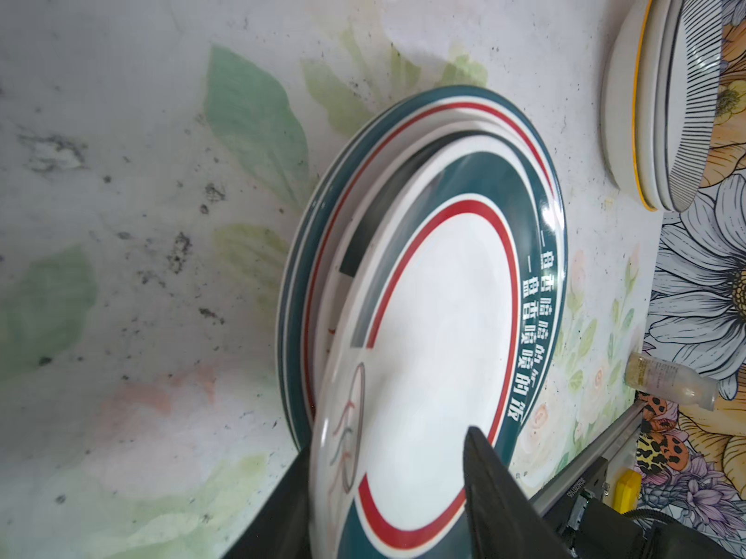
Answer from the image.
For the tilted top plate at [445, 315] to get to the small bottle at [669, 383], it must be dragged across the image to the right.
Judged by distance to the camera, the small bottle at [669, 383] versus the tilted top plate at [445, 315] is farther.
